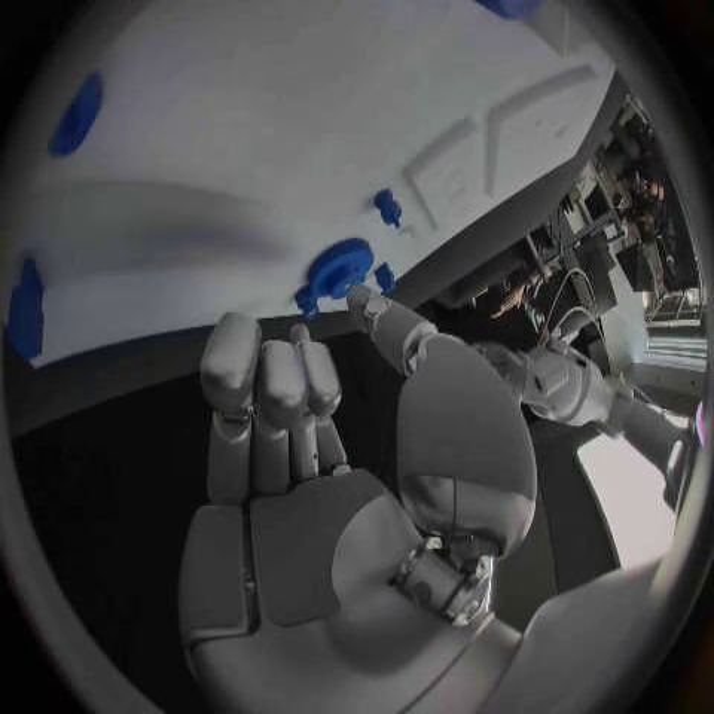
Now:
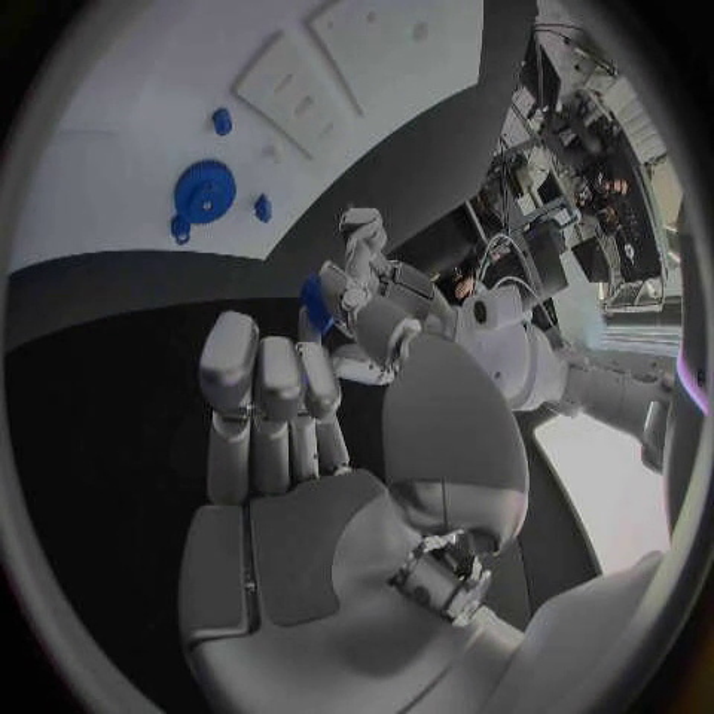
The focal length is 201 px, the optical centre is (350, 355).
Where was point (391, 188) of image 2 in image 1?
[480, 240]
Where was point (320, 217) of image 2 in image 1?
[420, 272]
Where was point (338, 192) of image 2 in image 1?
[442, 252]
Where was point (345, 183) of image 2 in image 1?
[451, 244]
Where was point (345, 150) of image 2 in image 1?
[465, 222]
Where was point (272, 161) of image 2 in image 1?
[411, 236]
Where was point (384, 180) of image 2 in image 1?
[477, 236]
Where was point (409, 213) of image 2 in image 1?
[483, 254]
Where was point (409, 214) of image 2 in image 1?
[483, 255]
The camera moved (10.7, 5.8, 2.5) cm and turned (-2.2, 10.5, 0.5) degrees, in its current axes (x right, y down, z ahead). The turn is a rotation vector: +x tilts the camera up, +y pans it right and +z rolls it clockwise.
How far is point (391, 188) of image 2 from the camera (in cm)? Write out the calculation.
Same point in image 1: (480, 240)
Lens distortion: too large to triangulate
Estimated depth: about 31.6 cm
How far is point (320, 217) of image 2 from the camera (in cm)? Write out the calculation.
Same point in image 1: (420, 272)
Lens distortion: too large to triangulate
Estimated depth: about 30.1 cm
